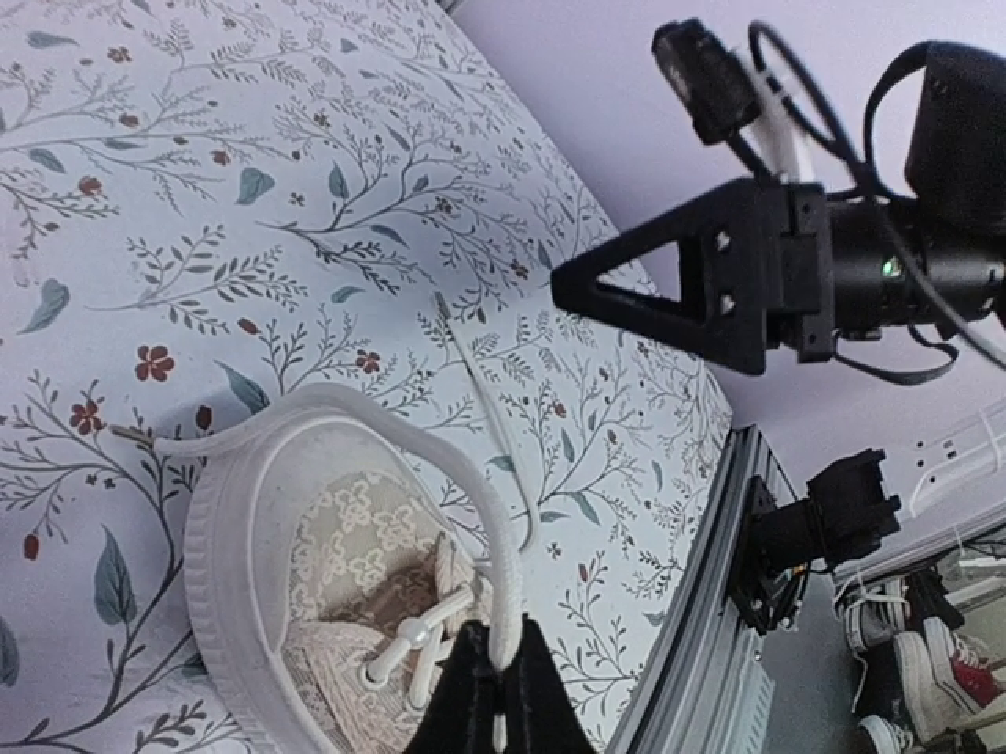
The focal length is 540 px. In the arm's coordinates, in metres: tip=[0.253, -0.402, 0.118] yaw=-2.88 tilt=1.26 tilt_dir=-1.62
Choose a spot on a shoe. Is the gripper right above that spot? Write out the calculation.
Shoe: pixel (334, 585)
Spot straight below the gripper: (344, 662)
Offset right in the picture ≈ 0.000 m
Offset up in the picture ≈ 0.026 m
Picture right, in the arm's axes = (cos(yaw), sin(yaw)) = (cos(-2.88), sin(-2.88)) = (-0.966, -0.259)
Picture up, in the arm's axes = (-sin(yaw), cos(yaw)) = (0.259, -0.966)
Move = offset right × picture right + offset up × picture up = 0.000 × (-0.966, -0.259) + 0.026 × (0.259, -0.966) = (0.007, -0.025) m
Target = tip + move = (0.253, -0.402) + (0.007, -0.025) = (0.260, -0.427) m
Length of the move = √(0.007² + (-0.025)²) = 0.026 m
Lined up (within 0.02 m)? 0.026 ≥ 0.02, so no
